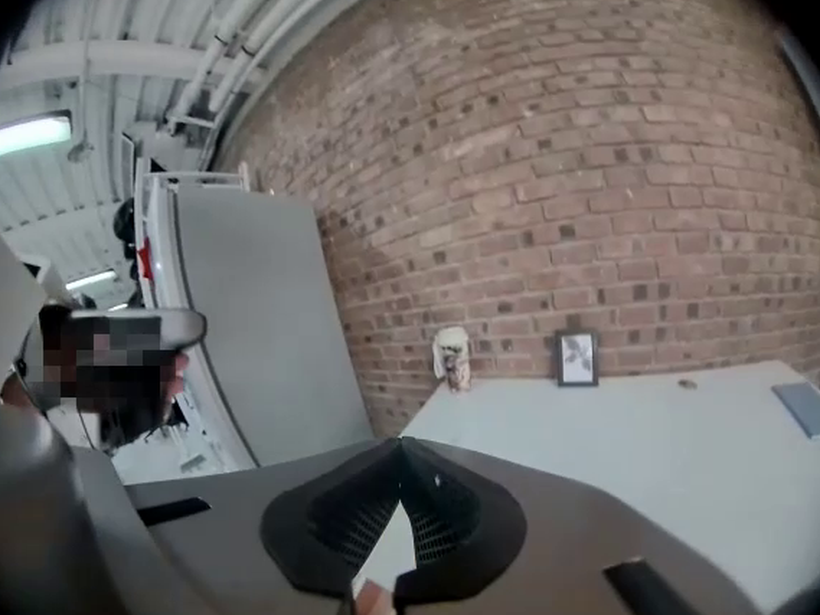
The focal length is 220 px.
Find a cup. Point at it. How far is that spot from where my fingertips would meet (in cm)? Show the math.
Where the fingertips would meet: at (386, 435), depth ≈ 10.7 cm
Cup: at (451, 355), depth ≈ 57.1 cm
Ahead = object depth - fingertip depth = 57.1 - 10.7 = 46.4 cm
Right of the fingertips ≈ 14.5 cm
Down from the fingertips ≈ 0.5 cm
Total distance = √(ahead² + right² + down²) = √(46.4² + 14.5² + 0.5²) = 48.6 cm
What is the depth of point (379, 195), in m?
0.652
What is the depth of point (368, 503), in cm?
7.9
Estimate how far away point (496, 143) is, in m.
0.436
